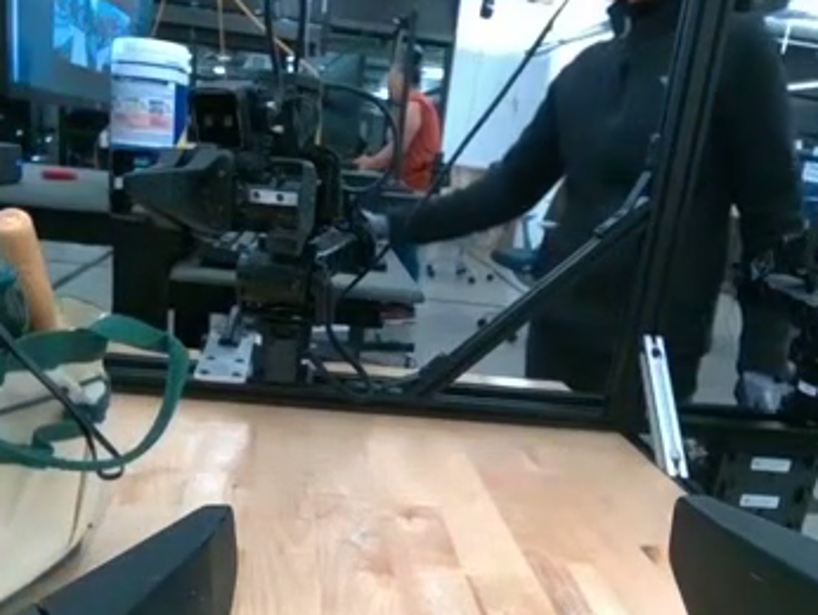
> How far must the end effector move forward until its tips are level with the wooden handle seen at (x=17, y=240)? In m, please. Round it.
0.23m from the fingertips.
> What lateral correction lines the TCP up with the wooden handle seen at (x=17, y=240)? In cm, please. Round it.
My estimate is 16cm to the left.
